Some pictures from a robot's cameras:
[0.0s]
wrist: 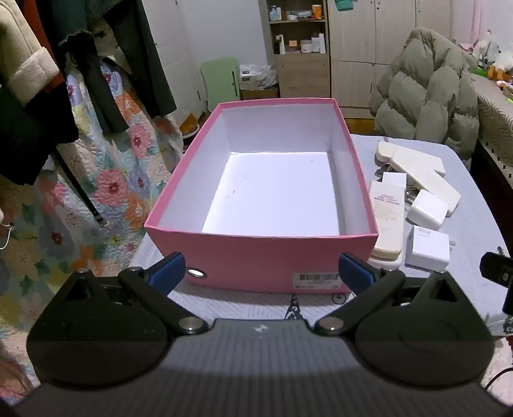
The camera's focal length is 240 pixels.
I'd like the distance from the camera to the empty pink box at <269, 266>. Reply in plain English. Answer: About 20.3 cm.
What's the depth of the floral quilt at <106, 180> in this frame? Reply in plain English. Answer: Depth: 73.0 cm.
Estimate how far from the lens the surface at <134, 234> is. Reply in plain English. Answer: About 90.4 cm.
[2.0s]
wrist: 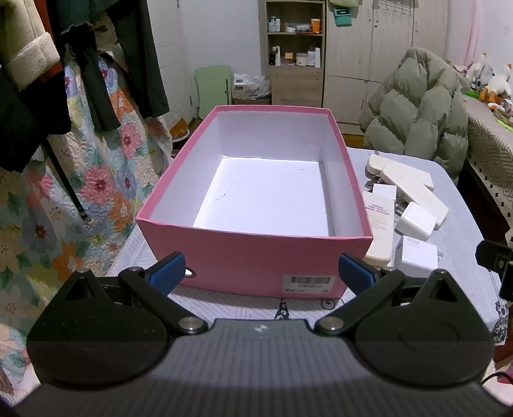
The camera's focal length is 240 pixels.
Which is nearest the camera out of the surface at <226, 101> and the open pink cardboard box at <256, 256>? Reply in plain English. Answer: The open pink cardboard box at <256, 256> is nearer the lens.
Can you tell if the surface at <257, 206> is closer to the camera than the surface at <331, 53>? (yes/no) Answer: Yes
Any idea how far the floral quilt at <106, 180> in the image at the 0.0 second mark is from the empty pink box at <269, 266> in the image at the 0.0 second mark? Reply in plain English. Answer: 77.4 cm
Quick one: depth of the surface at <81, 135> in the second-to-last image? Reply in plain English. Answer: 60.6 cm.
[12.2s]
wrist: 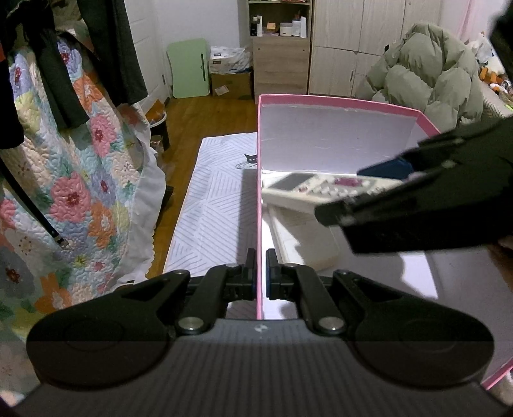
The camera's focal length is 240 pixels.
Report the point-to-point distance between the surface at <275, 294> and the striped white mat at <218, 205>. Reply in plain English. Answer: approx 18.3 cm
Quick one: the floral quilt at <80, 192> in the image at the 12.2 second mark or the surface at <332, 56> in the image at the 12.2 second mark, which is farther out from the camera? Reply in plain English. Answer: The farther one is the surface at <332, 56> in the image at the 12.2 second mark.
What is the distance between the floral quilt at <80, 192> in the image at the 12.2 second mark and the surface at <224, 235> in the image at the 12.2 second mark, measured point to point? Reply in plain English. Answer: Roughly 57.0 cm in a straight line.
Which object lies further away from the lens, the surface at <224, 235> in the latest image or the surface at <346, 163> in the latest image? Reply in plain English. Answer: It would be the surface at <346, 163> in the latest image.
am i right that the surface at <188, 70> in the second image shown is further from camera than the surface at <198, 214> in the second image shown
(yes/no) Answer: Yes
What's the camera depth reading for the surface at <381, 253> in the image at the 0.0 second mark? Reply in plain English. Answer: Around 23.4 cm.
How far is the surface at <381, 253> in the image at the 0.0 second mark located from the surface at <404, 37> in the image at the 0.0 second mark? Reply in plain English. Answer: About 202.8 cm.
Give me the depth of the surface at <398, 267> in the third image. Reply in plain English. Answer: Roughly 20.9 cm.
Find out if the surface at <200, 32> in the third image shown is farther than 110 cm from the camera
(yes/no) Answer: Yes
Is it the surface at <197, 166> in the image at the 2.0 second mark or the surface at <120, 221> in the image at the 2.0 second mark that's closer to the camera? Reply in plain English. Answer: The nearer one is the surface at <197, 166> in the image at the 2.0 second mark.
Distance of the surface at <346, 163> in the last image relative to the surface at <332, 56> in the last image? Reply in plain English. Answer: Approximately 171.5 cm.
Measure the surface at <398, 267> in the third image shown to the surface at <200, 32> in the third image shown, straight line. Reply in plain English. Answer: Somewhere around 223.6 cm.
